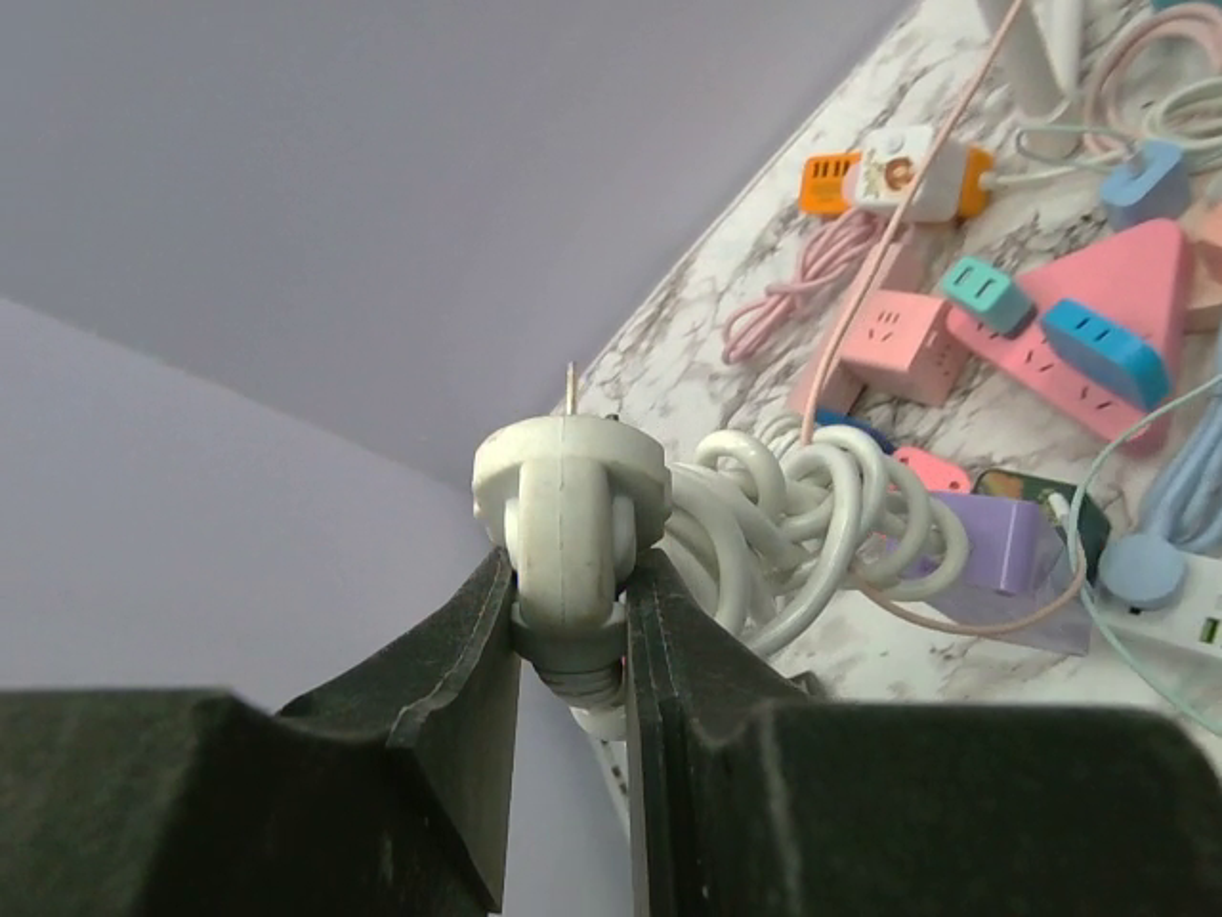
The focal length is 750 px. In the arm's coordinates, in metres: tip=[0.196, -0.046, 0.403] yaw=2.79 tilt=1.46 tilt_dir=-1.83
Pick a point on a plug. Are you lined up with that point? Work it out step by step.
Plug: at (974, 285)
Where the gripper would land if it went straight down: (1092, 785)
Gap right in the picture ≈ 0.040 m (as if seen from straight overhead; perspective puts the point's pixel left of the landing spot)
Gap up in the picture ≈ 0.265 m
Picture right, in the arm's axes = (cos(yaw), sin(yaw)) = (cos(2.79), sin(2.79)) = (-0.939, 0.344)
Picture up, in the arm's axes = (-sin(yaw), cos(yaw)) = (-0.344, -0.939)
Move = gap right × picture right + gap up × picture up = 0.040 × (-0.939, 0.344) + 0.265 × (-0.344, -0.939) = (-0.129, -0.235) m
Goal = tip + move = (0.196, -0.046) + (-0.129, -0.235) = (0.067, -0.281) m
Length of the move = √((-0.129)² + (-0.235)²) = 0.268 m
Lined up (within 0.02 m)? 0.268 ≥ 0.02, so no
